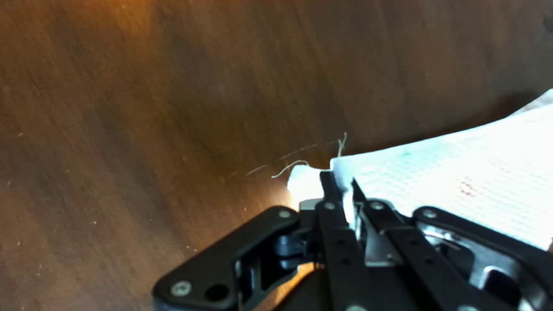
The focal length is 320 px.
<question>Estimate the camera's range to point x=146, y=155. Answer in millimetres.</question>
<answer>roughly 172mm</answer>
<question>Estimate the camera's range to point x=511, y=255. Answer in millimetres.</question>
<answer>roughly 97mm</answer>
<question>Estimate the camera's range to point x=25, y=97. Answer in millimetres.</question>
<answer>roughly 153mm</answer>
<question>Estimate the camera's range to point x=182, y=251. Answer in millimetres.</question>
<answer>roughly 183mm</answer>
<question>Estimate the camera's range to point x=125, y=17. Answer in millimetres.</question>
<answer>roughly 162mm</answer>
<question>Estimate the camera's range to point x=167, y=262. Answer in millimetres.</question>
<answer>roughly 181mm</answer>
